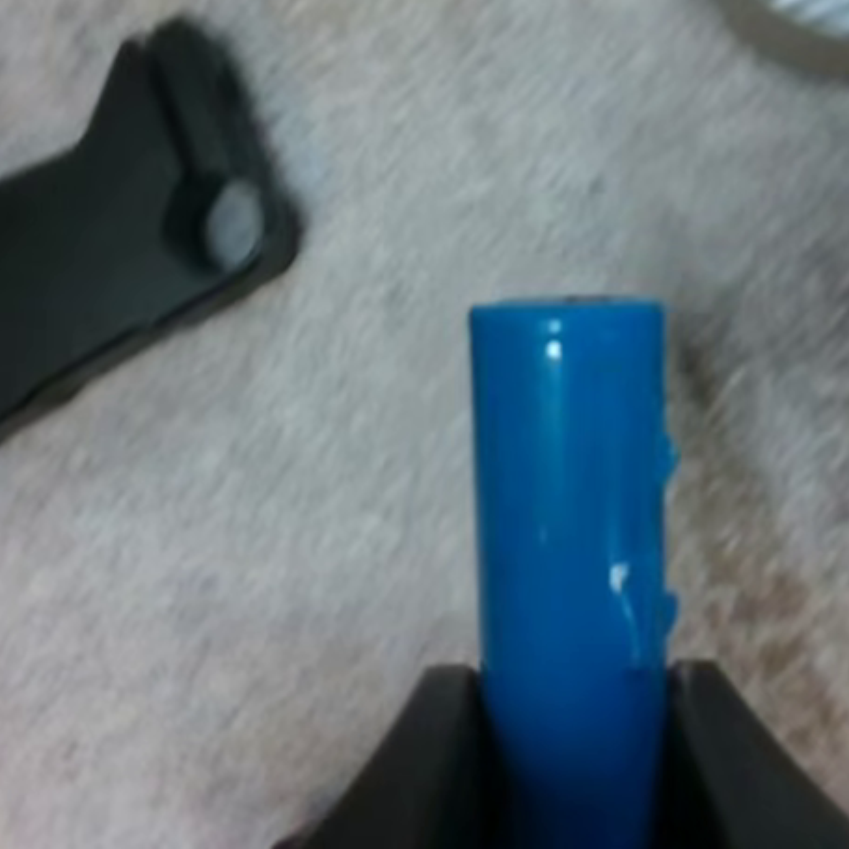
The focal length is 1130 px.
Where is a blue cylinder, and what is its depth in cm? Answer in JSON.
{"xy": [570, 438], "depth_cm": 9.0}
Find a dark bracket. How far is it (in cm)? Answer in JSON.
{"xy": [45, 276], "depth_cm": 18.0}
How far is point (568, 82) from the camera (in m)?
0.179
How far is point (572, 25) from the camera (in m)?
0.178
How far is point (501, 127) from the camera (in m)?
0.181
